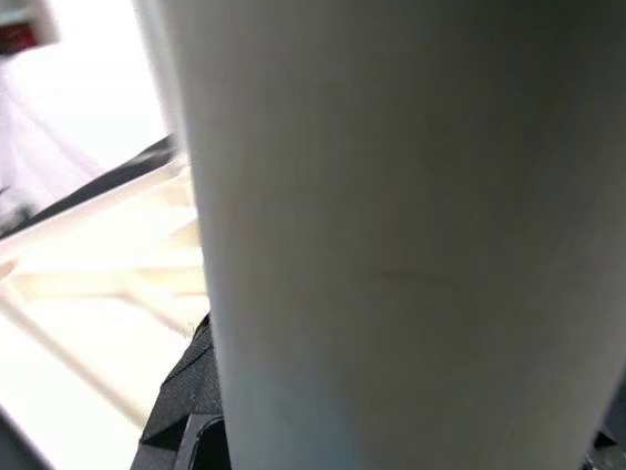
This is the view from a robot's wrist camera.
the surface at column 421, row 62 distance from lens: 4.1 cm
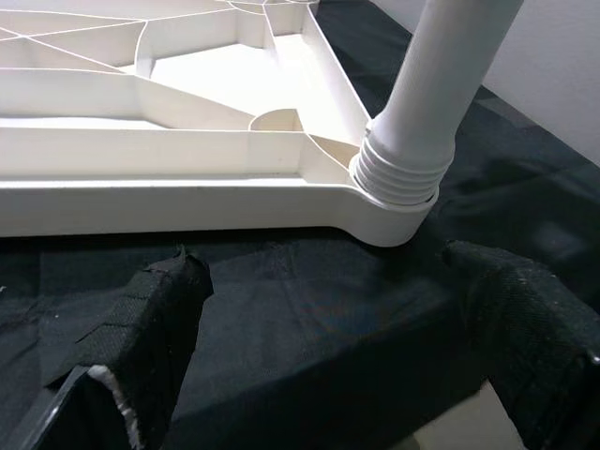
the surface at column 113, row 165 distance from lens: 22.6 cm
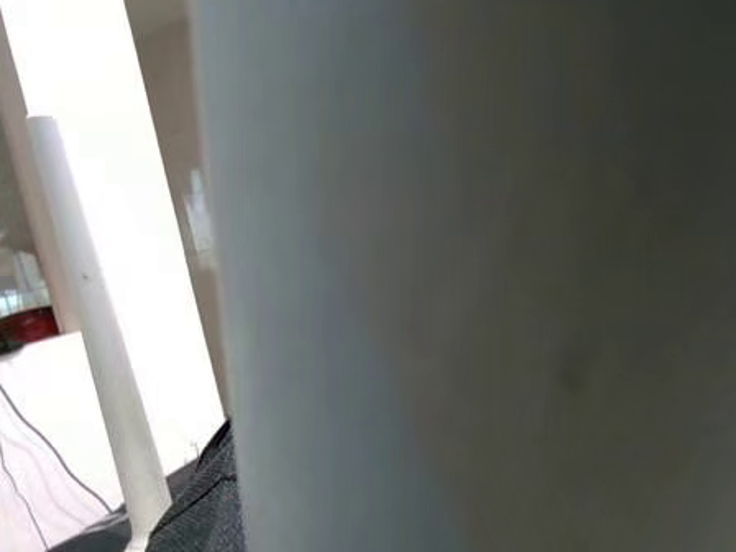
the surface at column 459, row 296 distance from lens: 4.7 cm
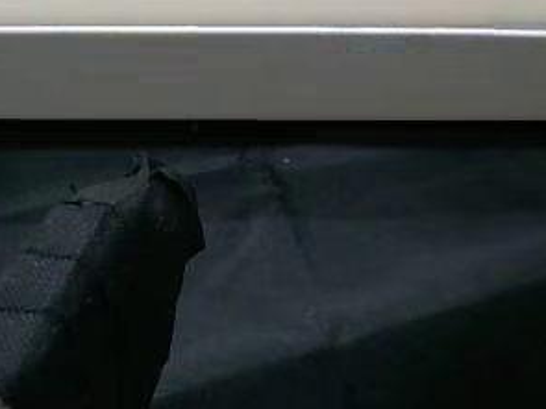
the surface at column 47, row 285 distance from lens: 7.2 cm
